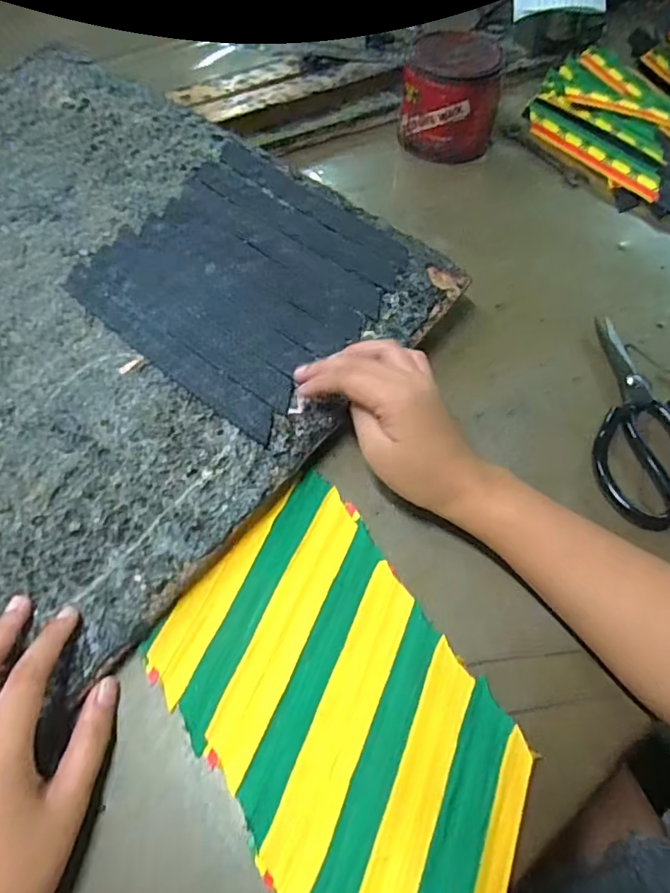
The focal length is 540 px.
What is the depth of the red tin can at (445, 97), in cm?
59.1
